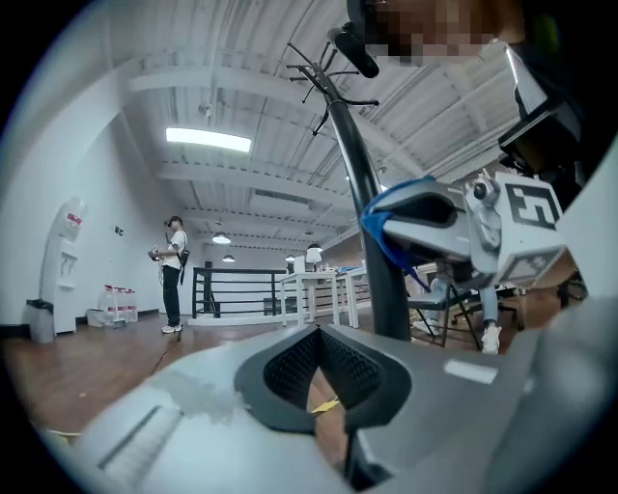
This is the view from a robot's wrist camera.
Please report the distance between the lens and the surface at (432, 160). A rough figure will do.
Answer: 2.45m from the camera.
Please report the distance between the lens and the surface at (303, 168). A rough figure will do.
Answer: 2.84m from the camera.
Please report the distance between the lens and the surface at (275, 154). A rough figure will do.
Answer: 2.43m from the camera.
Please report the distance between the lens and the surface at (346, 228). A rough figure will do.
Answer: 5.22m from the camera.
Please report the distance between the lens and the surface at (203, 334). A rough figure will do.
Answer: 1.52m from the camera.
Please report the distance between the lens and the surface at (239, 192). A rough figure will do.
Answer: 3.37m from the camera.
